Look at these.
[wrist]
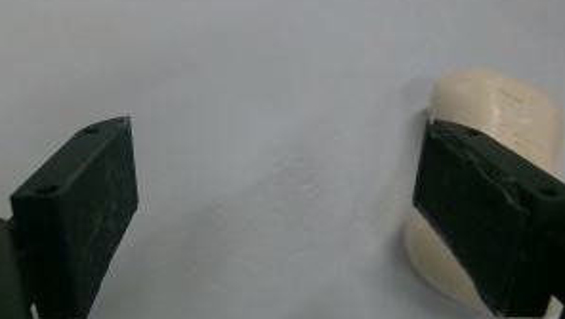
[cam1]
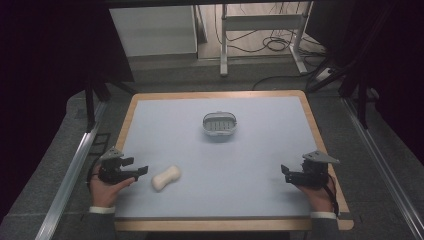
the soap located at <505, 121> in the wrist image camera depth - 149 millimetres
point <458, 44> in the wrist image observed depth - 216 millimetres
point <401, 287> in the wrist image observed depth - 145 millimetres
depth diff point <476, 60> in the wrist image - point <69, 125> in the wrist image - 70 millimetres
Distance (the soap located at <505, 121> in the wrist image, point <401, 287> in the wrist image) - 68 millimetres
